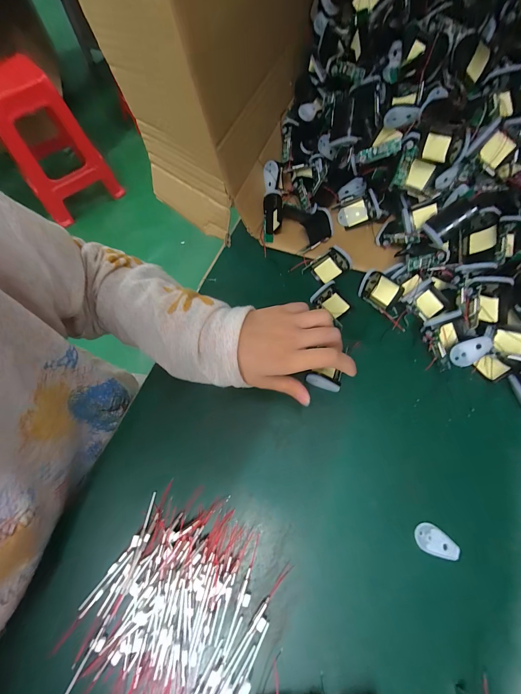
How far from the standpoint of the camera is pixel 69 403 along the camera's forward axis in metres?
0.242

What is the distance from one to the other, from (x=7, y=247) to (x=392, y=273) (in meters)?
0.356

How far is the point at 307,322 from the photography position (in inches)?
10.31

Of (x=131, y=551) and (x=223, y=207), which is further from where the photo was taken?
(x=223, y=207)

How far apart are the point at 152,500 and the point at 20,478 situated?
111 millimetres

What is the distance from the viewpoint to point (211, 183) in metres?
0.332

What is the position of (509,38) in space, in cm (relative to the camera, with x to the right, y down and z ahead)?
(26.4, -32.7, 31.5)

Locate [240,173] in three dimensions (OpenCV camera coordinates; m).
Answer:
(-0.024, -0.204, 0.334)

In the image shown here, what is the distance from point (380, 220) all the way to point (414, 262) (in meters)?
0.115

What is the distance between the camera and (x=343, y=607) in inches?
9.10

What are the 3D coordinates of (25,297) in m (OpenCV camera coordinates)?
(-0.178, -0.038, 0.206)

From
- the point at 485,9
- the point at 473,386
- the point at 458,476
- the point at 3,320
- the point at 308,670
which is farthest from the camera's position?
the point at 485,9

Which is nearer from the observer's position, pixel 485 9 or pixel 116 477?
pixel 116 477

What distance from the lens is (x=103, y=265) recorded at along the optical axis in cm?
28.4

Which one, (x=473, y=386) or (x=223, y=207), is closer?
(x=473, y=386)

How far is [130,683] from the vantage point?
20.0 centimetres

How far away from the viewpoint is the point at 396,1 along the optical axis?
13.79 inches

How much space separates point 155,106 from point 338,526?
1.601ft

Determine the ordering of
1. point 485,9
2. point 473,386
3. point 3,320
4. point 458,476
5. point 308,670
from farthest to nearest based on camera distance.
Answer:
point 485,9 > point 473,386 > point 458,476 > point 308,670 > point 3,320

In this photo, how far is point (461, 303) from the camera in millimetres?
294

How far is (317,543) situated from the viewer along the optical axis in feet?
0.824

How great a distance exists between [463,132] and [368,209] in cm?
10.9

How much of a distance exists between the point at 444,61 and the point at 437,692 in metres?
0.597
